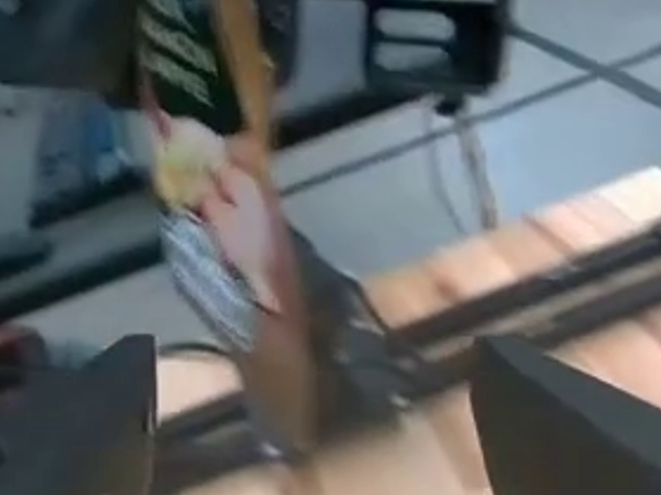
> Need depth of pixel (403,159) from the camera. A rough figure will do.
About 277 centimetres.
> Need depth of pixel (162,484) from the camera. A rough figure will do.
About 60 centimetres.
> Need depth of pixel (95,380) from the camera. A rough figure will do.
About 9 centimetres.
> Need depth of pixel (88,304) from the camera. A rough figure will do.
About 84 centimetres.
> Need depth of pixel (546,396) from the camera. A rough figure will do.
About 9 centimetres.
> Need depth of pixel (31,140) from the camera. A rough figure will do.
About 115 centimetres.
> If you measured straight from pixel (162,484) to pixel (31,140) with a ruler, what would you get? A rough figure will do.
About 73 centimetres.
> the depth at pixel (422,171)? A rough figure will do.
About 266 centimetres.
